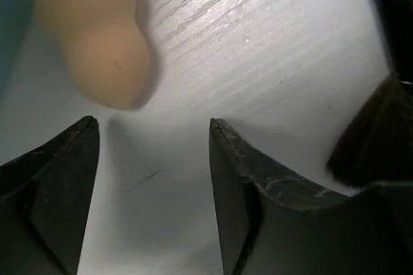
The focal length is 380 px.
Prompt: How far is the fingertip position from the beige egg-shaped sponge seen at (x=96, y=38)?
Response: I'd put it at 0.041 m.

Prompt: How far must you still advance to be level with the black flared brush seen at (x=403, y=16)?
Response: 0.020 m in the pointing direction.

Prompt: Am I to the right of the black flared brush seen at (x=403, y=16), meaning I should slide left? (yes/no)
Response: No.

